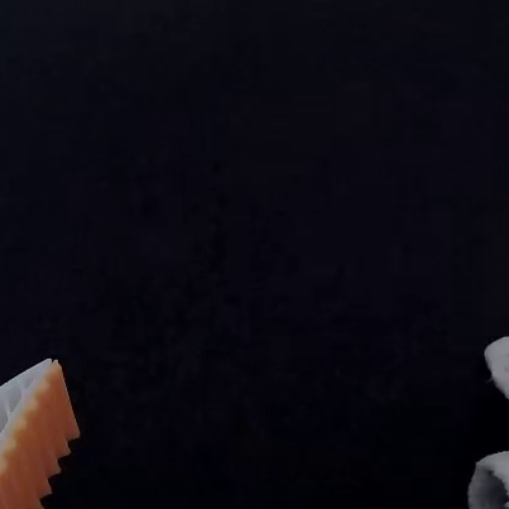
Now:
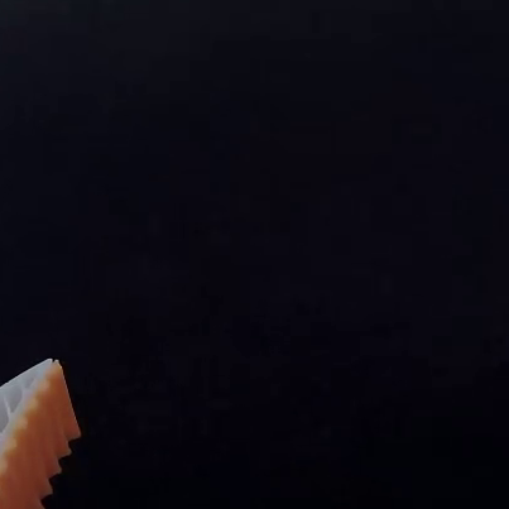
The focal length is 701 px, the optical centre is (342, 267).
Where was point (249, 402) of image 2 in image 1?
[272, 395]
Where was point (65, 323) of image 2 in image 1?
[70, 301]
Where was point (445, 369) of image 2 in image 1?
[481, 365]
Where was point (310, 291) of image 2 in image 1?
[338, 274]
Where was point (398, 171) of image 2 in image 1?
[430, 148]
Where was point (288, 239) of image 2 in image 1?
[314, 216]
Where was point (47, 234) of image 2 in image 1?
[52, 201]
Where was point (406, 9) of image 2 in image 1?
out of view
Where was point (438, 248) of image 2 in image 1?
[474, 233]
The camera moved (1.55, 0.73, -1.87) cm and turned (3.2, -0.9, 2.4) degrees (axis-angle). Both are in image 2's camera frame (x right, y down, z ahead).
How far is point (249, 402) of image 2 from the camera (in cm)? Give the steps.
Same point in image 1: (272, 395)
Lens distortion: small
Without the rotation = (272, 395) rotated by (-3.2, 0.9, -2.4) degrees = (289, 438)
Parallax in x = 289 − 249 = 40 px
Pixels from centre = 289 − 342 = -53 px
Depth = (focal length × move right − pixels from centre × move ahead) ÷ parallax = (701 × 1.55 − (-53) × (-1.87)) ÷ 40 = (1086.55 − 99.11) ÷ 40 = 987.44 ÷ 40 = 24.7 cm
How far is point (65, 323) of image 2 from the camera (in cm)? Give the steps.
Same point in image 1: (70, 301)
Lens distortion: too large to triangulate
Estimated depth ≈ 25.9 cm
